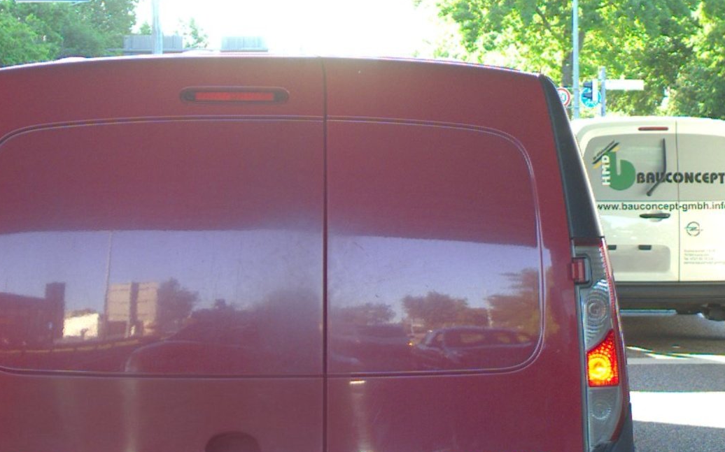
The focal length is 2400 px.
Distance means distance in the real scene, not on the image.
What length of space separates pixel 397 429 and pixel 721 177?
1408 centimetres

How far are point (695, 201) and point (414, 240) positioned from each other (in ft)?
45.9

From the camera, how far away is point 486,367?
16.8 feet

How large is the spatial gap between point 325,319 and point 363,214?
24cm

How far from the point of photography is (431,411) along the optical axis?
5.10 meters

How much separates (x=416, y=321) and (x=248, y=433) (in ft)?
1.40

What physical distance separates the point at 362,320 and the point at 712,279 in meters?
14.1

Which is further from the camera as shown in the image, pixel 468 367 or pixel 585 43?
pixel 585 43

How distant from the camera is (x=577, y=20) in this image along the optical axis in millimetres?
77136

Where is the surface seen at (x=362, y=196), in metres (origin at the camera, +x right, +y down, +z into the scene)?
(0.00, -0.06, 5.11)

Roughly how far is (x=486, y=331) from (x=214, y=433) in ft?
2.02

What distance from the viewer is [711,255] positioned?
742 inches

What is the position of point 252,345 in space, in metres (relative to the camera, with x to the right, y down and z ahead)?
(-0.23, 0.25, 5.06)

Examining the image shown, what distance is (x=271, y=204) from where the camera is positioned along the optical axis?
5079 millimetres

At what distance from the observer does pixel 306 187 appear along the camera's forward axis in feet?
16.8

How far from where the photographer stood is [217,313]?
507 cm

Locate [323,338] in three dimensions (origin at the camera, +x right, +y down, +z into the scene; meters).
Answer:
(-0.08, 0.24, 5.08)

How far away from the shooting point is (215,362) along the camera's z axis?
5.07 meters

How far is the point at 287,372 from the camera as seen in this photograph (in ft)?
16.6

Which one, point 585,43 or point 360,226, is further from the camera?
point 585,43

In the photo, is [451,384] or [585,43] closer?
[451,384]
